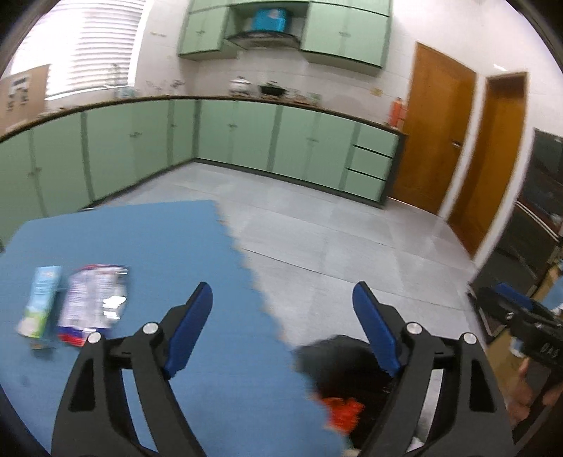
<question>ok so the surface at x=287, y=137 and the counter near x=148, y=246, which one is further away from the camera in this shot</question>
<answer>the surface at x=287, y=137</answer>
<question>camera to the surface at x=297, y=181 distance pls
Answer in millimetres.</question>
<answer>2091 mm</answer>
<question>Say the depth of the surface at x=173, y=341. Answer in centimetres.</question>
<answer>6.6 cm</answer>
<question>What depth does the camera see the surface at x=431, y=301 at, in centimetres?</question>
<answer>97.9 cm</answer>
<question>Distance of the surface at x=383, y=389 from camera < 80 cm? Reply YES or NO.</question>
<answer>YES</answer>
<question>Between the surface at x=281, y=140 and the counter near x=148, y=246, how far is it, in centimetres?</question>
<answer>188.3 cm</answer>
